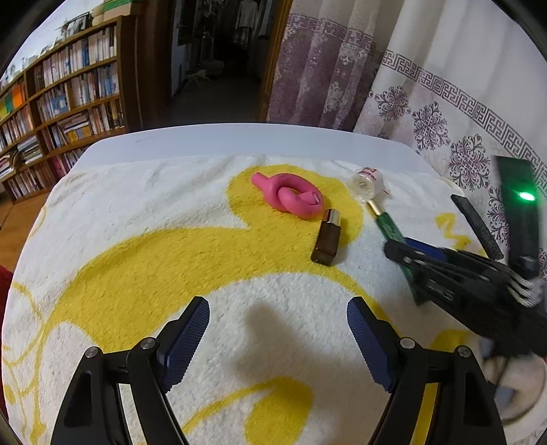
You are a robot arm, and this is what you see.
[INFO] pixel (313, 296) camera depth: 161 millimetres
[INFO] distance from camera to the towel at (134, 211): 193 millimetres
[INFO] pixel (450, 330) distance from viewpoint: 144 millimetres
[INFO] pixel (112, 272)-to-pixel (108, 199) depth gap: 57 millimetres
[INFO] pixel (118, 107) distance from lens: 939 millimetres
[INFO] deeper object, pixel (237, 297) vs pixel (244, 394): pixel (237, 297)
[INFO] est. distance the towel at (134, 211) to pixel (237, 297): 143 millimetres
